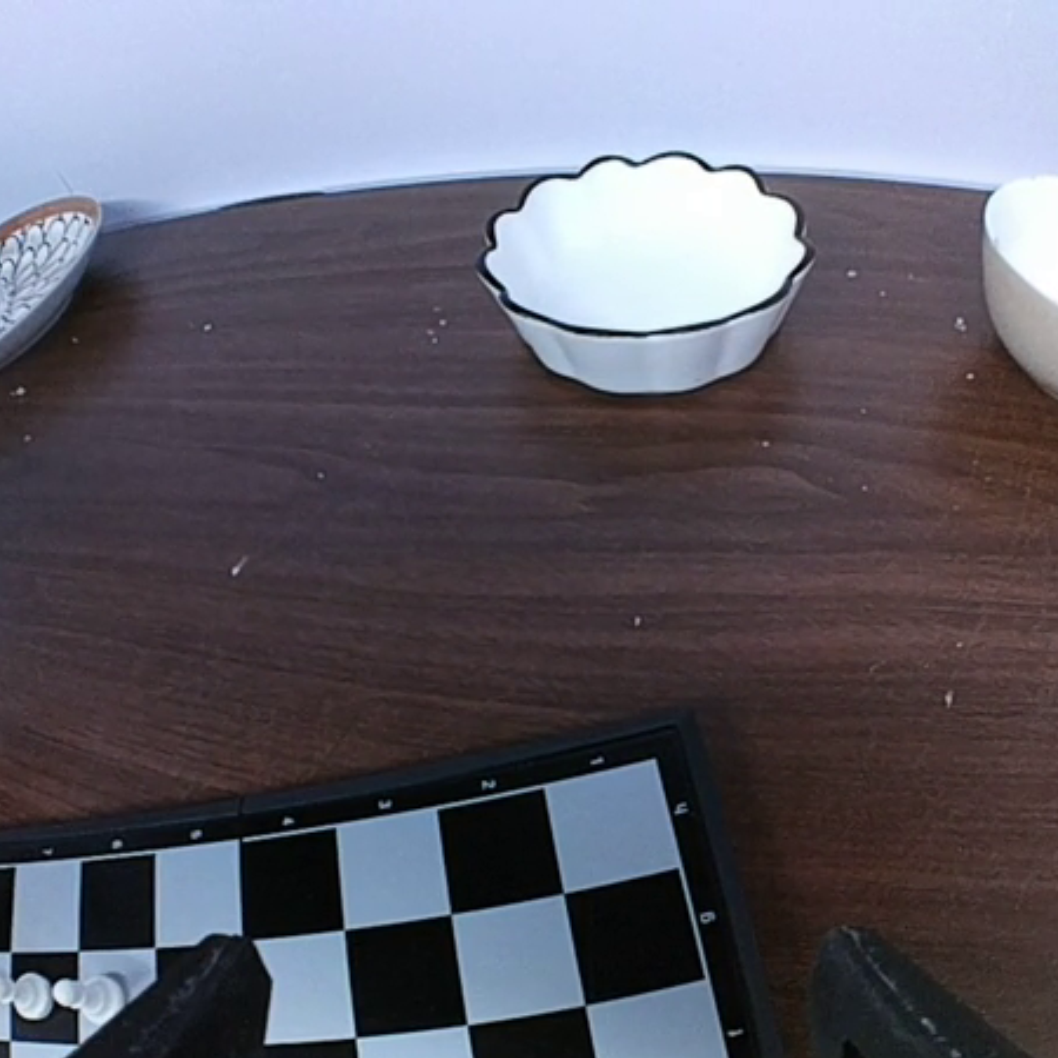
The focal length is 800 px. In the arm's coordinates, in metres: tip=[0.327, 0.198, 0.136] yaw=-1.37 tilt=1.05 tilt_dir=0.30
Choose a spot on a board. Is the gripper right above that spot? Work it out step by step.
Board: at (506, 941)
Where the gripper would land: (618, 1021)
Error right in the picture ≈ -0.029 m
Error up in the picture ≈ 0.023 m
Picture right, in the arm's axes = (cos(yaw), sin(yaw)) = (cos(-1.37), sin(-1.37)) = (0.199, -0.980)
Picture up, in the arm's axes = (-sin(yaw), cos(yaw)) = (0.980, 0.199)
Move = error right × picture right + error up × picture up = -0.029 × (0.199, -0.980) + 0.023 × (0.980, 0.199) = (0.017, 0.033) m
Goal = tip + move = (0.327, 0.198) + (0.017, 0.033) = (0.344, 0.231) m
Distance to move = √(0.017² + 0.033²) = 0.037 m
Lined up (within 0.02 m)? 0.037 ≥ 0.02, so no
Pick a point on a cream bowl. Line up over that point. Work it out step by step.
Cream bowl: at (647, 276)
Where the gripper would land: (618, 1021)
Error right in the picture ≈ 0.036 m
Error up in the picture ≈ 0.303 m
Picture right, in the arm's axes = (cos(yaw), sin(yaw)) = (cos(-1.37), sin(-1.37)) = (0.199, -0.980)
Picture up, in the arm's axes = (-sin(yaw), cos(yaw)) = (0.980, 0.199)
Move = error right × picture right + error up × picture up = 0.036 × (0.199, -0.980) + 0.303 × (0.980, 0.199) = (0.304, 0.025) m
Goal = tip + move = (0.327, 0.198) + (0.304, 0.025) = (0.631, 0.223) m
Distance to move = √(0.304² + 0.025²) = 0.305 m
Lined up before the move (within 0.02 m)? 0.305 ≥ 0.02, so no
